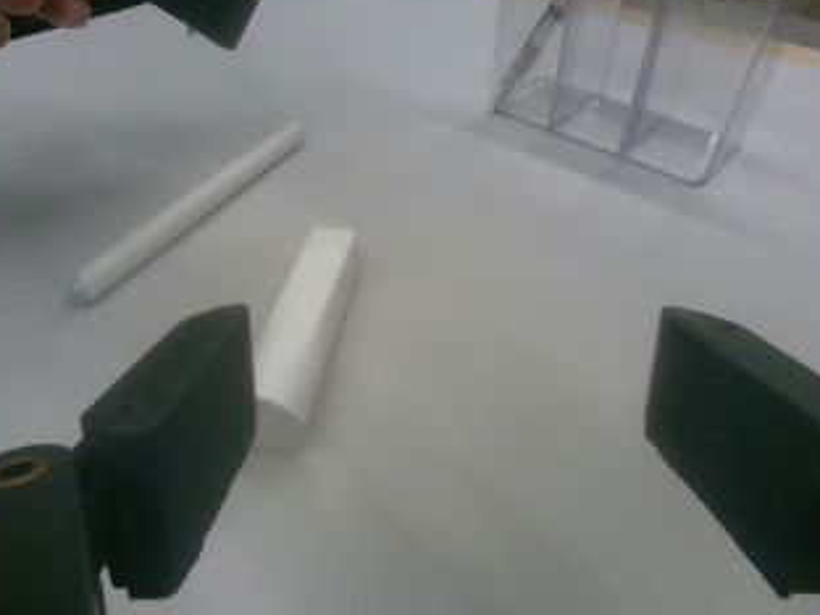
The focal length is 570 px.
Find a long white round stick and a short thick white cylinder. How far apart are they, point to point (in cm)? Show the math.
Long white round stick: pixel (151, 240), depth: about 24.2 cm
Short thick white cylinder: pixel (308, 311), depth: about 19.2 cm
Difference across the image: about 8.0 cm
Depth difference = 24.2 - 19.2 = 5.0 cm
Straight-line distance = sqrt(difference across the image^2 + depth difference^2) = sqrt(8.0^2 + 5.0^2) = 9.4 cm
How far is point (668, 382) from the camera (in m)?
0.093
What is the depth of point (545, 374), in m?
0.198
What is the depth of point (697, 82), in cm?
24.9
